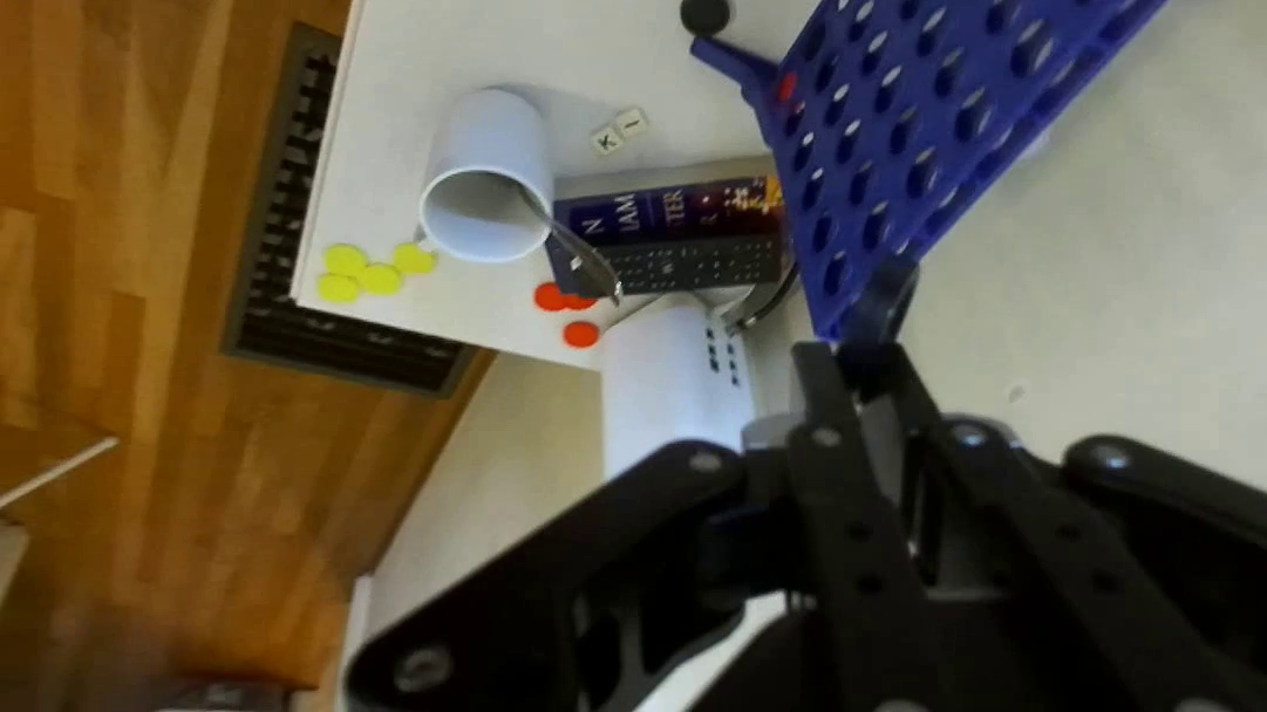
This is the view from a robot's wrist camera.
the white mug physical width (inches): 3.0
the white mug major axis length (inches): 4.4
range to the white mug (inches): 20.1
